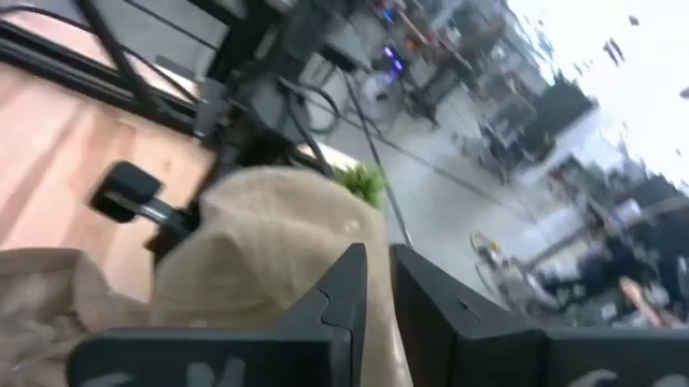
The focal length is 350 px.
Operator: in the picture how much farther away pixel (418, 162) is than pixel (185, 45)
Robot: About 1.36 m
Operator: Tell me the distance from the camera to pixel (638, 284).
Robot: About 2.55 m
Operator: Could you estimate how far pixel (13, 163) is from the camera?
Robot: About 0.41 m
Operator: What is the depth value of pixel (163, 252)?
Robot: About 0.28 m
Operator: Estimate the distance between the camera and pixel (634, 205).
Robot: About 2.63 m
Operator: If I'm looking through this camera, how far away is pixel (120, 163)?
Robot: About 0.27 m
